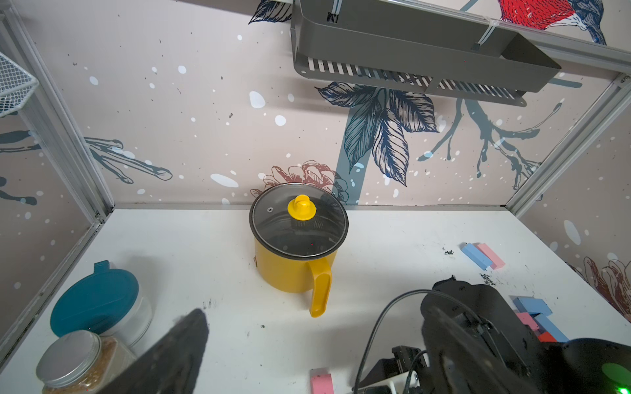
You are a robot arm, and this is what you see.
the spice jar at (x=75, y=365) depth: 0.210 m.
d(the teal-lidded jar at (x=95, y=299), the spice jar at (x=75, y=365)): 0.091 m.
the spot at pixel (x=411, y=94) farther than the teal-lidded jar at (x=95, y=299) by: 0.215 m.
camera depth of the spot at pixel (x=303, y=97): 0.460 m.
depth to the spot at pixel (x=135, y=44): 0.361 m.
the spot at pixel (x=427, y=346) camera range: 0.093 m.
